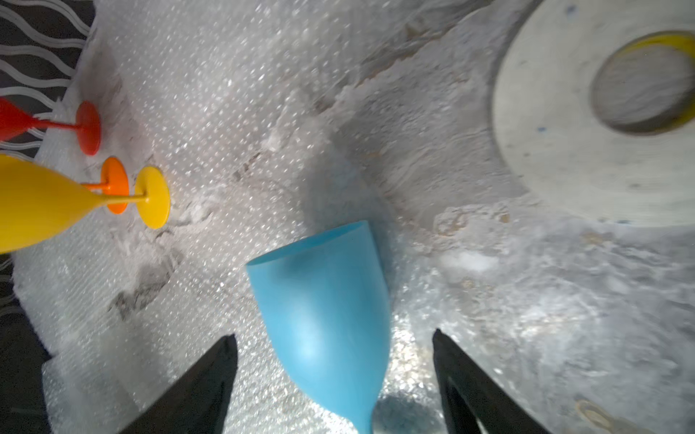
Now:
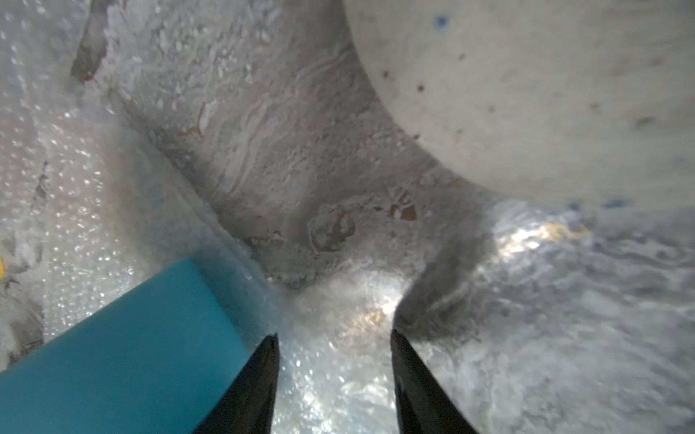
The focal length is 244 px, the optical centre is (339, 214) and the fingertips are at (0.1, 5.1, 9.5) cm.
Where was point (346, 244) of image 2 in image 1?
[459, 232]
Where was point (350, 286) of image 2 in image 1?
[455, 260]
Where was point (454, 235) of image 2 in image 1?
[531, 234]
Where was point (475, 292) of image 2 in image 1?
[539, 271]
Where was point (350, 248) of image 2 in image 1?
[461, 235]
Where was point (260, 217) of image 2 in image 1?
[403, 209]
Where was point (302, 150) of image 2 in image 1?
[444, 175]
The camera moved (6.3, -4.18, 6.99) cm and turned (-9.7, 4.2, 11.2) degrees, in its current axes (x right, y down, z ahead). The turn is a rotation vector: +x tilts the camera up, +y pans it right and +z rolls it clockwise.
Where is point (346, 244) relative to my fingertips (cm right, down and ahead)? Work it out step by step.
In image 1: (459, 232)
Lens distortion: small
With the camera's turn undone = (459, 232) rotated by (9.7, -4.2, -11.2) degrees = (436, 169)
Shift in x = 436 - 346 = 90 px
Pixels from centre = 436 - 339 = 97 px
Depth = (focal length × move right - pixels from centre × move ahead) / shift = (244 × 6.3 - 97 × 6.99) / 90 = (1537.2 - 678.03) / 90 = 859.17 / 90 = 9.5 cm
Right of the camera = (x - centre x) × depth / focal length = (346 - 339) × 9.5 / 244 = 0.3 cm
Down from the camera = (y - centre y) × depth / focal length = (244 - 214) × 9.5 / 244 = 1.2 cm
Offset = (right, down, depth) - fingertips = (0.3, 1.2, 9.5) - (0.1, 5.1, 9.5) = (0.2, -3.9, 0.0) cm
If I closed now, would that point be between the fingertips? no
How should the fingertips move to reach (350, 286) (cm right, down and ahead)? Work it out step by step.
In image 1: (455, 260)
Lens distortion: small
With the camera's turn undone = (455, 260) rotated by (9.7, -4.2, -11.2) degrees = (435, 197)
Shift in y = 197 - 286 = -89 px
Pixels from centre = 197 - 214 = -17 px
Depth = (focal length × move down - pixels from centre × move ahead) / shift = (244 × (-4.18) - (-17) × 6.99) / (-89) = (-1019.92 - (-118.83)) / (-89) = -901.09 / (-89) = 10.1 cm
Right of the camera ≈ 0.5 cm
Down from the camera ≈ 2.8 cm
Offset = (right, down, depth) - fingertips = (0.5, 2.8, 10.1) - (0.1, 5.1, 9.5) = (0.4, -2.3, 0.6) cm
If I closed now, would that point be between the fingertips? no
